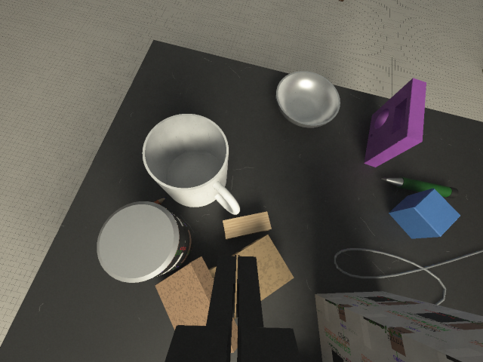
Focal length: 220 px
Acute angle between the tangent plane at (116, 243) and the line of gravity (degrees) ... 90°
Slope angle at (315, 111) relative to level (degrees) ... 2°
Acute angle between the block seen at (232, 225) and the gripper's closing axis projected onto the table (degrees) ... 14°
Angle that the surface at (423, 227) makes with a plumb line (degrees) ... 0°
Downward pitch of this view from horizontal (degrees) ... 71°
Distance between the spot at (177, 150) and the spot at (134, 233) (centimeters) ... 16 centimeters
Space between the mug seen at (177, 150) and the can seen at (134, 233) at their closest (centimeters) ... 2 centimeters
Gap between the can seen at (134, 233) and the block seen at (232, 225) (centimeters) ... 5 centimeters
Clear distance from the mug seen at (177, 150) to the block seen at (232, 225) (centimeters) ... 1 centimeter
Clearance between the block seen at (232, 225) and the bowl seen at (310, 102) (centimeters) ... 15 centimeters
